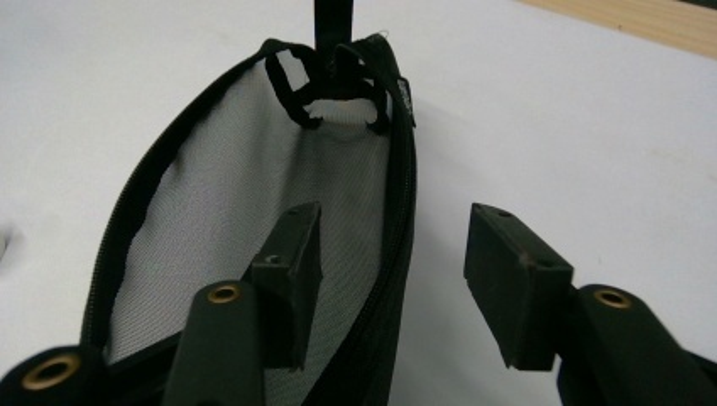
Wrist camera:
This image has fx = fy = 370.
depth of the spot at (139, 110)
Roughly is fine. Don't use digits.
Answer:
Twenty-five centimetres.
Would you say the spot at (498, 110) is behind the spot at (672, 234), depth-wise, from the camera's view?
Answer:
Yes.
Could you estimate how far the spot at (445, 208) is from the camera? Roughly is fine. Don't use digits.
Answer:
Nineteen centimetres.
